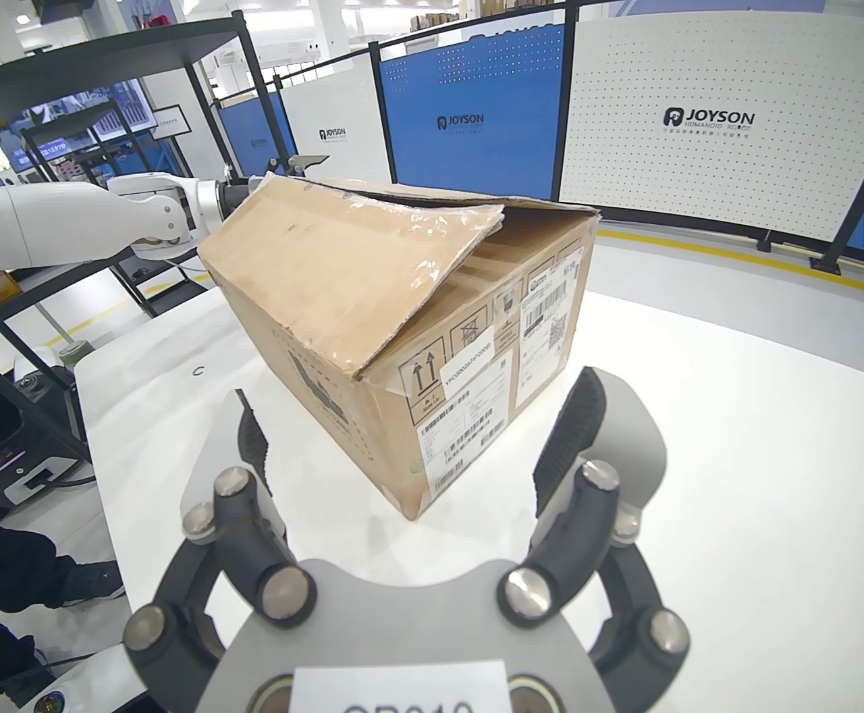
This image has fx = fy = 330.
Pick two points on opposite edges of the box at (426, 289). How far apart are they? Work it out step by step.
True span ≈ 26.8 cm
Edge pixels: (320, 183), (533, 397)
Apparent span = sqrt((533 - 320)^2 + (397 - 183)^2) = 302 px
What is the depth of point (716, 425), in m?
0.28
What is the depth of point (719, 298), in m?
1.40
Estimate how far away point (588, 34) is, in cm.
160.8
